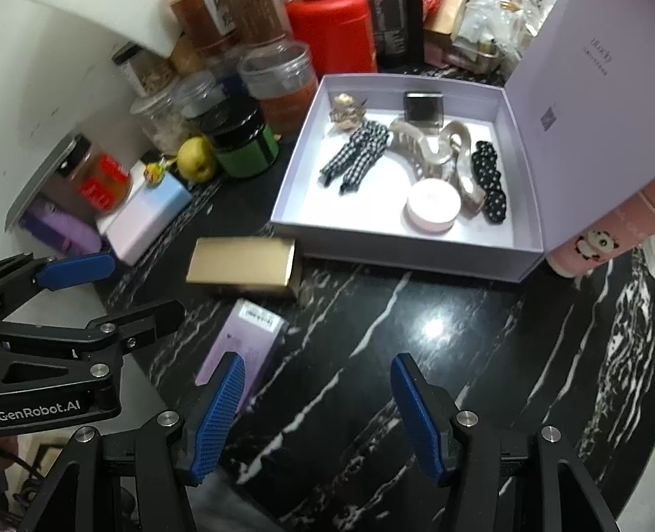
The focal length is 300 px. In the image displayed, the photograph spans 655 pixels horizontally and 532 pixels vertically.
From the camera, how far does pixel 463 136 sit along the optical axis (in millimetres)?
272

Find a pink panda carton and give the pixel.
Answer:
[620,231]

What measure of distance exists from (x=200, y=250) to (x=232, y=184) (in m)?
0.11

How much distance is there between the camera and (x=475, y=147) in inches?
11.39

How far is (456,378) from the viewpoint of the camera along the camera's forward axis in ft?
0.69

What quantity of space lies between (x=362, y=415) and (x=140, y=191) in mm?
364

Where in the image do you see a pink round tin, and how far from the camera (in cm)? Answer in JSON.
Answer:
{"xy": [433, 204], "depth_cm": 25.3}

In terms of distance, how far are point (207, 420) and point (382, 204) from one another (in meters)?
0.25

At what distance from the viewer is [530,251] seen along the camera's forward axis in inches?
7.20

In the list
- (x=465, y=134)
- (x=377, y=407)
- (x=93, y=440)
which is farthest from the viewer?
(x=465, y=134)

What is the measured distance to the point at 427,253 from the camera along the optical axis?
0.22m

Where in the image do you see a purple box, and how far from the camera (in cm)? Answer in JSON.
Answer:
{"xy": [243, 345], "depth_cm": 23.7}

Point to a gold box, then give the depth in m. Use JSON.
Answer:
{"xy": [243, 266], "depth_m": 0.253}

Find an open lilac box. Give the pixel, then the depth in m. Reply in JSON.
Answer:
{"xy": [403, 256], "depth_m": 0.238}

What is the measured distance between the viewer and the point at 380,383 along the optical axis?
0.730 feet

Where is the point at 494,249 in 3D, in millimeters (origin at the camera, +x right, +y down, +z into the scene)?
(122, -13, 197)

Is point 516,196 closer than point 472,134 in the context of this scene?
Yes

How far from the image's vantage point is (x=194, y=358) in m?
0.26

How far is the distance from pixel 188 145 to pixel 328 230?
0.22 m

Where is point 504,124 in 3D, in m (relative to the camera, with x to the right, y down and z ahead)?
(0.200, -0.160, 0.270)

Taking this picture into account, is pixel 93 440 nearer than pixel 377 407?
Yes

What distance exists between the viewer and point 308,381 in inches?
9.20
